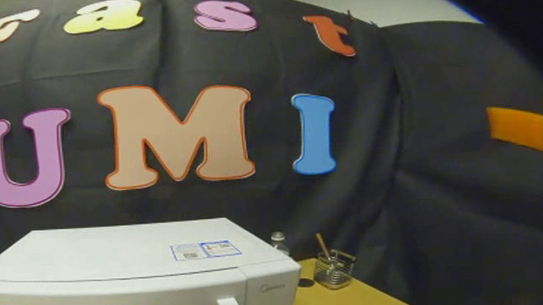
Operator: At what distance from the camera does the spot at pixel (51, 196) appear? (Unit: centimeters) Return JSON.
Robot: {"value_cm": 44.2}
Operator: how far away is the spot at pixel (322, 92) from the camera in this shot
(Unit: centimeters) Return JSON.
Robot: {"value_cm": 76.8}
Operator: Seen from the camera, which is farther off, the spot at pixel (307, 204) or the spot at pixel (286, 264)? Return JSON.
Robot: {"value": "spot at pixel (307, 204)"}
